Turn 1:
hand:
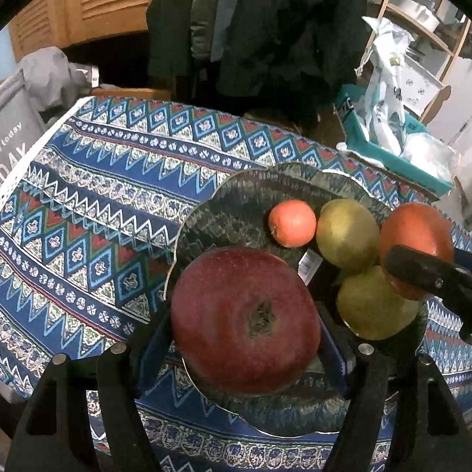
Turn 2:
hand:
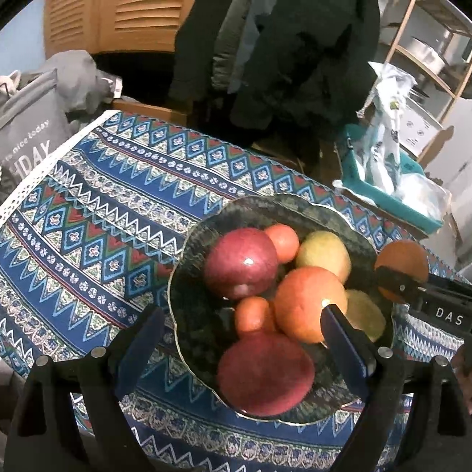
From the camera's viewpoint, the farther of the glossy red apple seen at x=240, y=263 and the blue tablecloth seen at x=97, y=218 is the blue tablecloth.
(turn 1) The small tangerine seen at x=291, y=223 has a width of 4.5 cm.
